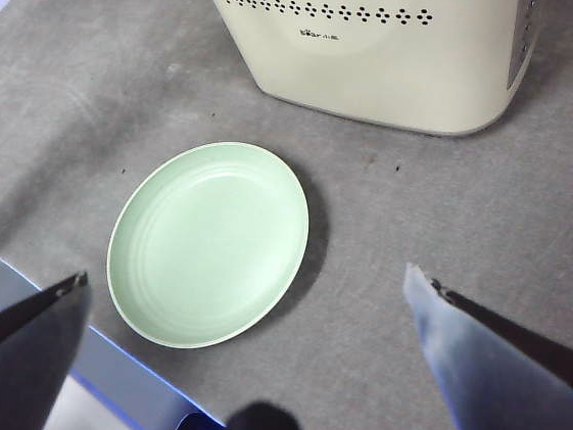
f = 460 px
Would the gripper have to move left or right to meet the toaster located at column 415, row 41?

right

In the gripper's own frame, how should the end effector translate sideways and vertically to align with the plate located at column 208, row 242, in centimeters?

4.2 centimeters to the left / 12.7 centimeters down

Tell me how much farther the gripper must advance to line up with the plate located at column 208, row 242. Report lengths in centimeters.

27.5 centimeters

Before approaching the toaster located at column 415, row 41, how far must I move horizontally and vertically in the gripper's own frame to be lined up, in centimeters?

10.7 centimeters to the right / 5.7 centimeters up

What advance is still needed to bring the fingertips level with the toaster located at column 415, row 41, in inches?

8.2 inches

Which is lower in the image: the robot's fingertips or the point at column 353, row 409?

the point at column 353, row 409

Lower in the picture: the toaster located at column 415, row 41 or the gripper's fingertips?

the gripper's fingertips

